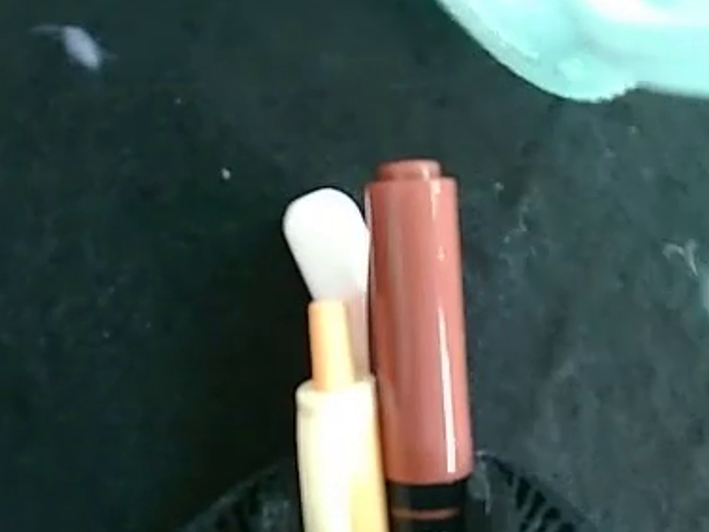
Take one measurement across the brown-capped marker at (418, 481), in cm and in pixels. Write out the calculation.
Actual size ≈ 1.0 cm
Opposite edges: (385, 484), (464, 479)
Apparent size = √((464 − 385)² + (484 − 479)²) = 79 px
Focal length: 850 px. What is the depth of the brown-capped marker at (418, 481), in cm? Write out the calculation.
Depth = focal length × actual size / apparent size = 850 × 1.0 / 79 = 10.8 cm
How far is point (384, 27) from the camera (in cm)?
15.8
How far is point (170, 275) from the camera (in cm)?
13.8
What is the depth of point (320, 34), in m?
0.152
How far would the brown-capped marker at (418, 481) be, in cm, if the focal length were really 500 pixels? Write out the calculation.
Depth = focal length × actual size / apparent size = 500 × 1.0 / 79 = 6.3 cm
